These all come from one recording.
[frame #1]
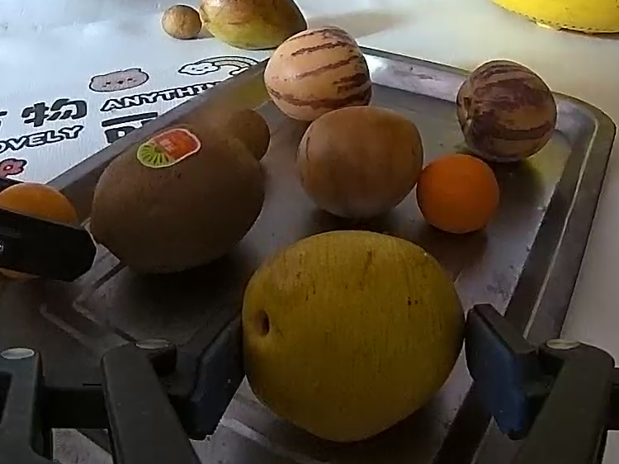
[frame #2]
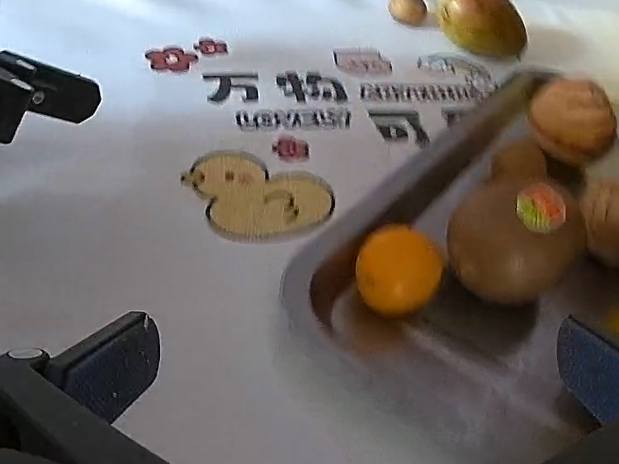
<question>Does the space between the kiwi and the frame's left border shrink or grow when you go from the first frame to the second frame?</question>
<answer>Grow.</answer>
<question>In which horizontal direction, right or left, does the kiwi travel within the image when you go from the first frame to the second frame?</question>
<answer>Right.</answer>
